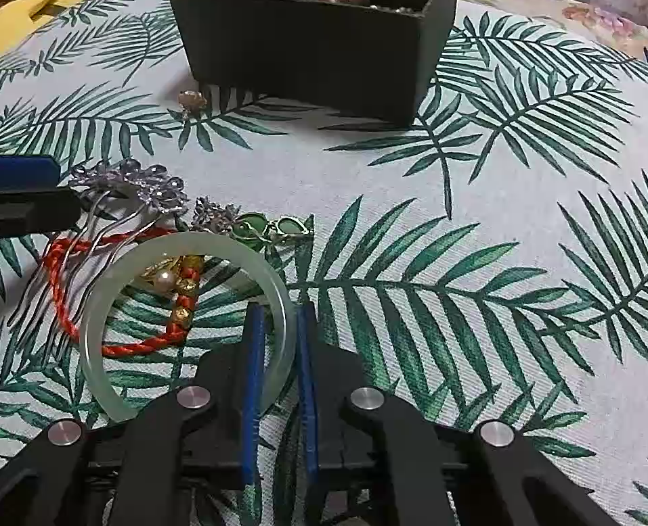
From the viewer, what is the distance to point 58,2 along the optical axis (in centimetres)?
51.1

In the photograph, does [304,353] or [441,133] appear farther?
[441,133]

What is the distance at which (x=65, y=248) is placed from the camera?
0.492 ft

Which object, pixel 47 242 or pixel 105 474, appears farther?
pixel 47 242

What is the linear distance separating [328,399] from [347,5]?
14.3 cm

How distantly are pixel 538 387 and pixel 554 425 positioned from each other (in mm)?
14

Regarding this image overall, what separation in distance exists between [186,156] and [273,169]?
0.143 ft

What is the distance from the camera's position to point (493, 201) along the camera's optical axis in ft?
0.52

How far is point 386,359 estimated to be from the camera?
127 millimetres

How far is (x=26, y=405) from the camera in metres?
0.12

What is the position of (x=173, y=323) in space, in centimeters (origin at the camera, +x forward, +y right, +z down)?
(13.2, -5.0, 2.1)

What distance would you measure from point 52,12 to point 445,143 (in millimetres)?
714

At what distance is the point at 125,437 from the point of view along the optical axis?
74 mm

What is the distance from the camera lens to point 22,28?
452mm

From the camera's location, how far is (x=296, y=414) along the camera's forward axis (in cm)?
11.8

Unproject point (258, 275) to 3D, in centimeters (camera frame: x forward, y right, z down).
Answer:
(13.4, -2.1, 0.4)

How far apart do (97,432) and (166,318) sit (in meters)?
0.07

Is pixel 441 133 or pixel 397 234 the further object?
pixel 441 133

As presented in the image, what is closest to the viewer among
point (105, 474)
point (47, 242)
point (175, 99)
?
point (105, 474)

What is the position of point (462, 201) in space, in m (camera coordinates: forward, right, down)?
(0.159, 0.056, -0.023)

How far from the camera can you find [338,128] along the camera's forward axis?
0.19 m

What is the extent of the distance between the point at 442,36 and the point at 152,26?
8.74 inches

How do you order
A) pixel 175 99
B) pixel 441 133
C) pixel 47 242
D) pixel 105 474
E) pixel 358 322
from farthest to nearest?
pixel 175 99
pixel 441 133
pixel 47 242
pixel 358 322
pixel 105 474
